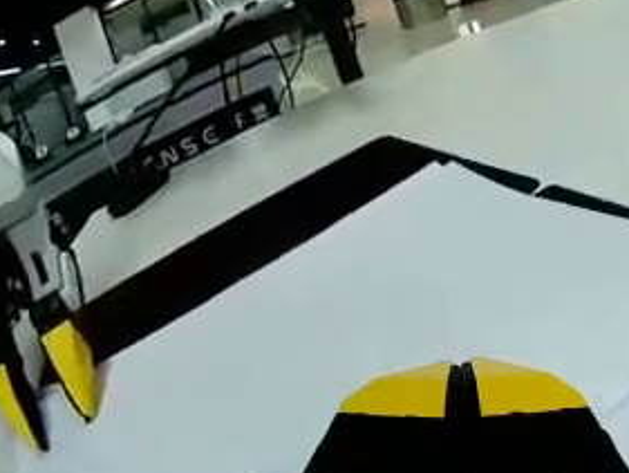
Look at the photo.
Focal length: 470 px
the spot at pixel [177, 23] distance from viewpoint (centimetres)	562.7
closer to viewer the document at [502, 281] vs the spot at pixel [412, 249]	document at [502, 281]
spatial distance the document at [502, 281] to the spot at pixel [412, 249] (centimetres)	5.6
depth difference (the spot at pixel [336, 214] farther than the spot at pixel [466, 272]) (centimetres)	10.3
